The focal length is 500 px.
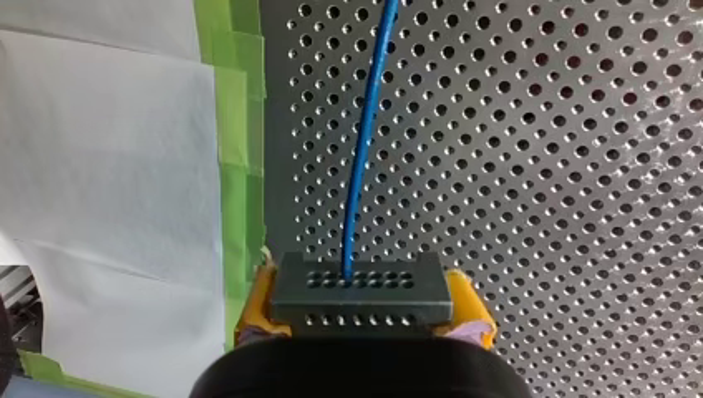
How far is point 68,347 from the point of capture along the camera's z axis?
2.081 ft

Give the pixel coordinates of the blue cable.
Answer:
(365, 141)

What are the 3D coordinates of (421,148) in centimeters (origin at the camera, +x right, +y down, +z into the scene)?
(5.2, -4.9, 38.2)

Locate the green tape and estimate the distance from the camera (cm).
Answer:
[241, 125], 40.3 cm

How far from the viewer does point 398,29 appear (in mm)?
339

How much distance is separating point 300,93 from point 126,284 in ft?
1.037

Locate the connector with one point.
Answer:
(360, 289)

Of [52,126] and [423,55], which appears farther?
[52,126]

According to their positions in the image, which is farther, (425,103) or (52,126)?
(52,126)

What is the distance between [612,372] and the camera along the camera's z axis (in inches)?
17.53

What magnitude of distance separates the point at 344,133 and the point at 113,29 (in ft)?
0.644

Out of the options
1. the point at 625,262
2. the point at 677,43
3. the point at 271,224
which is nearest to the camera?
the point at 677,43

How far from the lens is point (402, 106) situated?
365mm

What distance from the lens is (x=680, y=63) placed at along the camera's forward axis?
0.312 m

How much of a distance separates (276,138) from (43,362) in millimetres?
500

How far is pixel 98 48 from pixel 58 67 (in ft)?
0.154

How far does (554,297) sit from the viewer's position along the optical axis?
42.3 cm

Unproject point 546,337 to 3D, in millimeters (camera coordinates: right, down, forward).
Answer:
(170, 110, 442)

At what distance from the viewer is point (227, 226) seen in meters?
0.460

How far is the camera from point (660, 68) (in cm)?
31.6
